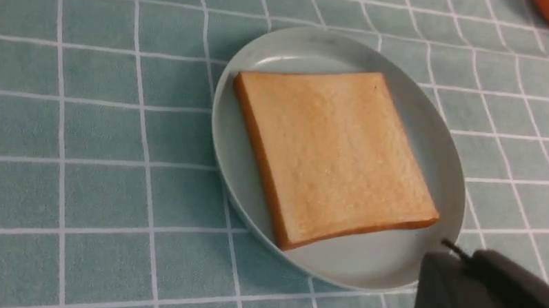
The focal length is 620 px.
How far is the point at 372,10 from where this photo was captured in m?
0.510

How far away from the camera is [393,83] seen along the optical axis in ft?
1.455

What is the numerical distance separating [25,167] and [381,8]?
0.322 m

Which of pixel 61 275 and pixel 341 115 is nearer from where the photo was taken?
pixel 61 275

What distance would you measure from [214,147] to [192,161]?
0.027 m

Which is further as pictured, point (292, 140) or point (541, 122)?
point (541, 122)

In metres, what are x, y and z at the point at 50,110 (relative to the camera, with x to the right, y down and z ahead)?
(-0.124, -0.024, 0.335)

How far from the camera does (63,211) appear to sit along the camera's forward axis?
318 mm

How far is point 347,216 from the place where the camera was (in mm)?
365

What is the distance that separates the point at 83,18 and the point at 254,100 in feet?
0.383

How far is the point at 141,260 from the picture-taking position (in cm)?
33.0

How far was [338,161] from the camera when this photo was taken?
376mm

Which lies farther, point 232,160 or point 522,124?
point 522,124

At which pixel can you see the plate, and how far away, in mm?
(225, 118), 371 mm

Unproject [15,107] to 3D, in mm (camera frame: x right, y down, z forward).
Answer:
(-140, -25, 326)

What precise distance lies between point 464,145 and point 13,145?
0.330m

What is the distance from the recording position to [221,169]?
0.345 metres

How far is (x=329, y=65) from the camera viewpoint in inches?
17.39
